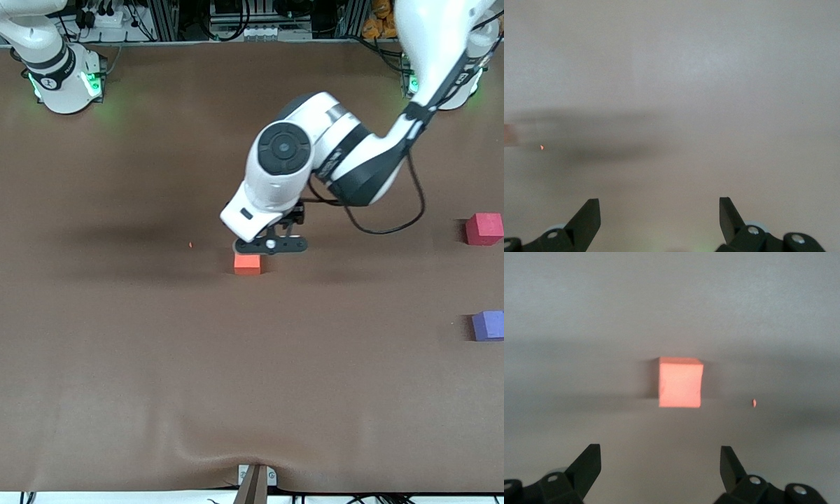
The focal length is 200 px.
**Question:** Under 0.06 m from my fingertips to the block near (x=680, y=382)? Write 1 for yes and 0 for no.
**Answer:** 0

